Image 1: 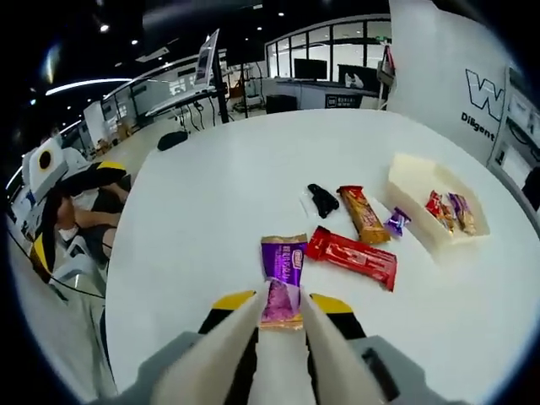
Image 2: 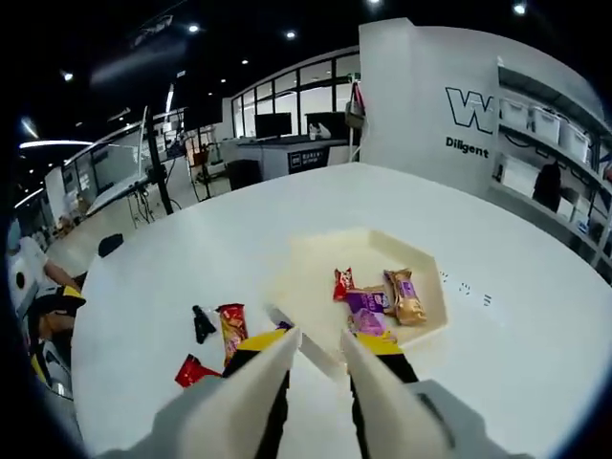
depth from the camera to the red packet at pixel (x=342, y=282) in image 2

232 mm

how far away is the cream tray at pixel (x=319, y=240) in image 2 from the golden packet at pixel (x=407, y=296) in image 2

149 mm

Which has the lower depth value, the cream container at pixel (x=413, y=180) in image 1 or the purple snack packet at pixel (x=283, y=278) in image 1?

the purple snack packet

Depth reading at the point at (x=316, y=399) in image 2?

136 mm

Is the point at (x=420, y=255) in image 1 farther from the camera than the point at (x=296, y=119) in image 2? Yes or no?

no

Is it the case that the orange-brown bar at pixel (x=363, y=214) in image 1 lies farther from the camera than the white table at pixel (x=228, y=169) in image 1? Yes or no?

no

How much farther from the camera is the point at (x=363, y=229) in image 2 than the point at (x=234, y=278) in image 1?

166 mm

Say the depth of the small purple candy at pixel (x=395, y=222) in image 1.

172 mm

